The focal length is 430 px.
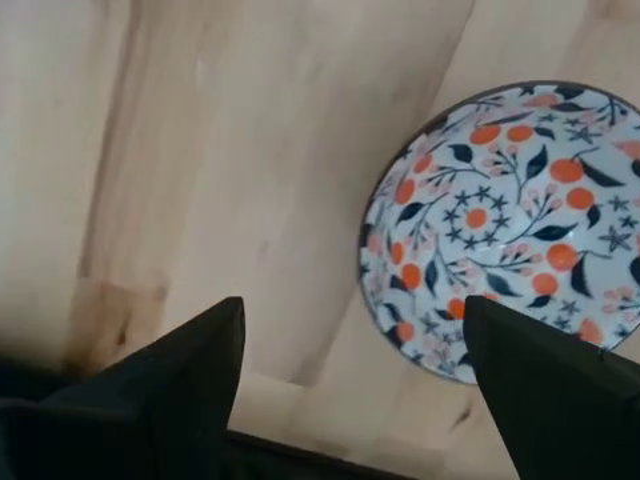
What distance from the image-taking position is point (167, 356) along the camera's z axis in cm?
7.1

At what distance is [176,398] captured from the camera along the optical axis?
0.216ft

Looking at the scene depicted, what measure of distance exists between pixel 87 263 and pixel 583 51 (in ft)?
0.837

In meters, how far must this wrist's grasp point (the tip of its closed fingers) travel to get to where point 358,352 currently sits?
0.135

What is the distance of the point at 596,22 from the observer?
186 millimetres

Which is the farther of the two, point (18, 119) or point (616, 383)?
point (18, 119)

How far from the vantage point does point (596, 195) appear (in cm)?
18.0

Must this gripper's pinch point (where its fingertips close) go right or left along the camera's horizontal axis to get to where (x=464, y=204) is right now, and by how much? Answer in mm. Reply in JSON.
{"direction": "right", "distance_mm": 57}

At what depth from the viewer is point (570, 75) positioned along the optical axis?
193 mm

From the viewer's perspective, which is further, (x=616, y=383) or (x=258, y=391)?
(x=258, y=391)

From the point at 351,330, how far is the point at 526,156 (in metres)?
0.120

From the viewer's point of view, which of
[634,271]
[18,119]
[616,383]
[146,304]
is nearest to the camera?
[616,383]

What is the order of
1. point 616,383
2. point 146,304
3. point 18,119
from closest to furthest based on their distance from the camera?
point 616,383 → point 18,119 → point 146,304

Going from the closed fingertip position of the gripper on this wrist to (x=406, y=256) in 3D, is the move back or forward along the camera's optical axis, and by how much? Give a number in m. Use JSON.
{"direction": "forward", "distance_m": 0.089}

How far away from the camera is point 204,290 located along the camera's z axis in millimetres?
224

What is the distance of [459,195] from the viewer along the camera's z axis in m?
0.200

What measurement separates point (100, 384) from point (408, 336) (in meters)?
0.135

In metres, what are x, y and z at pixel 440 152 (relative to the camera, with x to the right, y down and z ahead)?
(0.051, -0.037, 0.183)

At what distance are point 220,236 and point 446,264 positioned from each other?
0.364 feet

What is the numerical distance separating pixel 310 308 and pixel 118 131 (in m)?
0.127

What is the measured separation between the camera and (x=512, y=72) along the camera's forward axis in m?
0.192

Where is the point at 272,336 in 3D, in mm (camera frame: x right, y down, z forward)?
(-26, 52, 233)

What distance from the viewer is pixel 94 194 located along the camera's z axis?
20.7 cm

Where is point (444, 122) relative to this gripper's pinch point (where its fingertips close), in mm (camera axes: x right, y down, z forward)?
(32, -60, 36)

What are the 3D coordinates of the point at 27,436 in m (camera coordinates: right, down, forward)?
(-0.025, 0.017, 0.037)

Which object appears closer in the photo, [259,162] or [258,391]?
[259,162]
